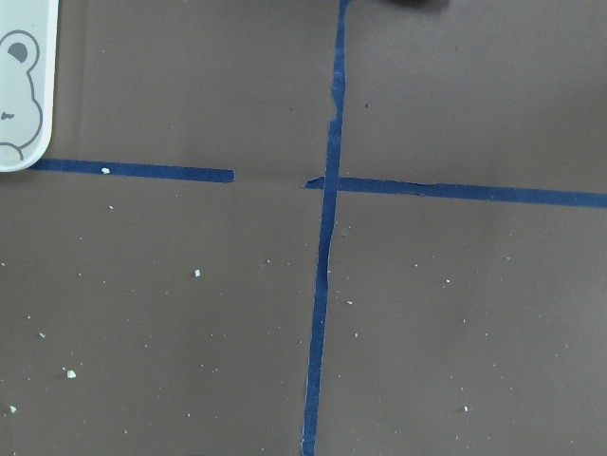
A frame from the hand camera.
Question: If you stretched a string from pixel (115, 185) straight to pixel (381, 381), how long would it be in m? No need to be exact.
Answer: 0.25 m.

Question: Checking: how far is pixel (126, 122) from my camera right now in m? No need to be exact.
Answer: 0.33 m.

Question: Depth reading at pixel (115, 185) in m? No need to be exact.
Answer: 0.33 m.

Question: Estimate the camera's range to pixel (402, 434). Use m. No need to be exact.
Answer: 0.31 m.

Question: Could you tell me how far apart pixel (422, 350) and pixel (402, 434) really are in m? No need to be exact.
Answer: 0.06 m.

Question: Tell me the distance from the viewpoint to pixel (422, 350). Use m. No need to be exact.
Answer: 0.31 m.

